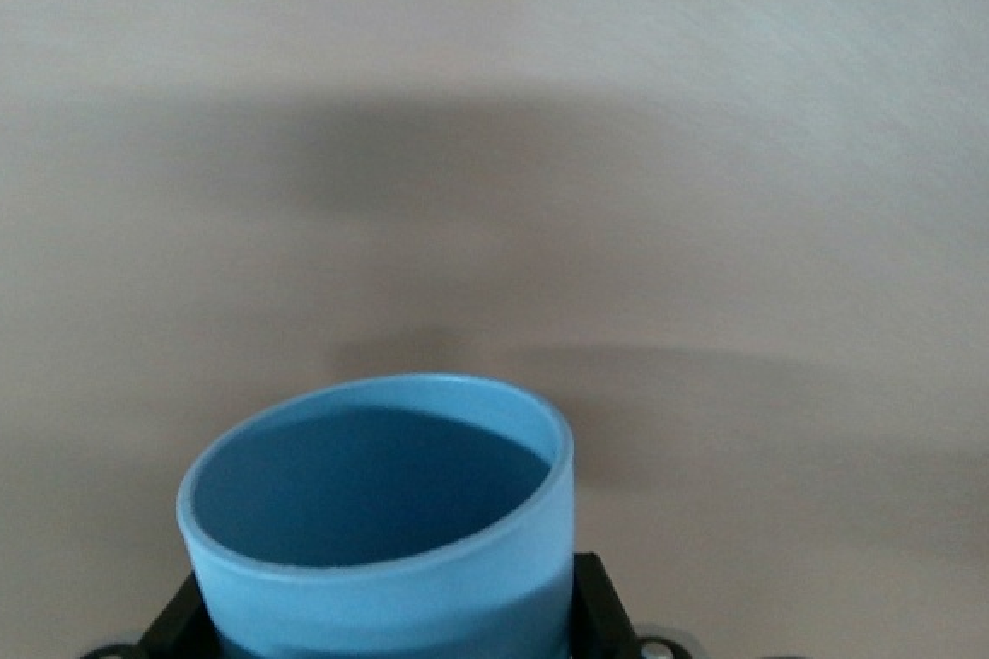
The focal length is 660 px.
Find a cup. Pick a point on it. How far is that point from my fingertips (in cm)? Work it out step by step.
Where the fingertips would meet: pixel (403, 574), depth ≈ 16.4 cm
Cup: pixel (380, 526), depth ≈ 17.5 cm
Ahead = object depth - fingertip depth = 17.5 - 16.4 = 1.1 cm
Right of the fingertips ≈ -0.7 cm
Down from the fingertips ≈ -0.9 cm
Distance = √(ahead² + right² + down²) = √(1.1² + (-0.7)² + (-0.9)²) = 1.6 cm
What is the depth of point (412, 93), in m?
0.191
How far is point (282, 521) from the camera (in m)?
0.157
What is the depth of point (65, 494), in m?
0.274
